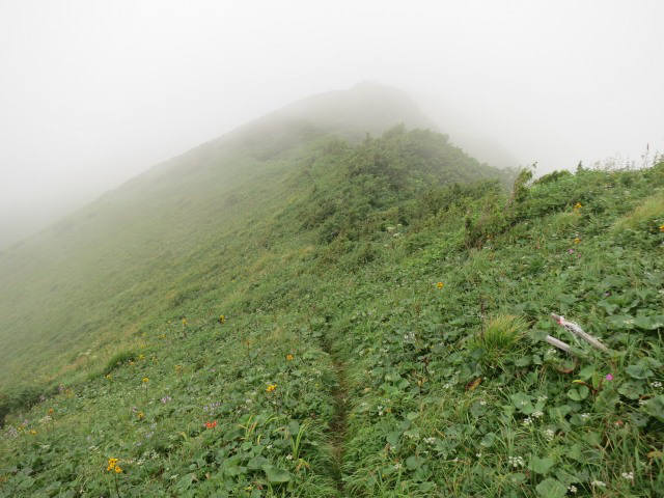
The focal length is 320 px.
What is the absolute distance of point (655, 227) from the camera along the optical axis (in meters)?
4.58

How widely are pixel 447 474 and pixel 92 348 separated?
52.3 feet

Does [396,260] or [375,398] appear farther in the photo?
[396,260]

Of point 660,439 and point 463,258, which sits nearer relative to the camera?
point 660,439

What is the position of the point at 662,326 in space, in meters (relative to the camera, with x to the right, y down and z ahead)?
(3.01, 0.70, 2.87)

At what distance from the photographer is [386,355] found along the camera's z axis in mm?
4902

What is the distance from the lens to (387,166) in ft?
54.5

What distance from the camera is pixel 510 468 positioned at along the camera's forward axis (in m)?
2.62

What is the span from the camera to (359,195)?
15.0 metres

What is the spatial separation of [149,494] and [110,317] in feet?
55.3

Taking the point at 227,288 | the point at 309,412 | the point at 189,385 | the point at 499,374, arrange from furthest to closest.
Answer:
the point at 227,288
the point at 189,385
the point at 309,412
the point at 499,374

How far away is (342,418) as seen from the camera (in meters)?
4.38

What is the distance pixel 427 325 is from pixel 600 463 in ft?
9.01

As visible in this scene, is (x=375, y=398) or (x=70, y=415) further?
(x=70, y=415)

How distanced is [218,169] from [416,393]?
4197cm

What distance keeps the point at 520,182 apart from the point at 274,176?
25.5 meters

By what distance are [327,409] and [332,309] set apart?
145 inches

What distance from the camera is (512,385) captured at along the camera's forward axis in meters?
3.29

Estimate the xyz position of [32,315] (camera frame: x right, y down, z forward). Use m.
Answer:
(-21.73, 4.86, 22.91)

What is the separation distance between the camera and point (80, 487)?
3834mm

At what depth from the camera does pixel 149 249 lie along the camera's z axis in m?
26.5

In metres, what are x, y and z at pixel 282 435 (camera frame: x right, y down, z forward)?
(-0.60, 2.26, 3.83)

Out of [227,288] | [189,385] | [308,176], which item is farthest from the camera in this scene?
[308,176]
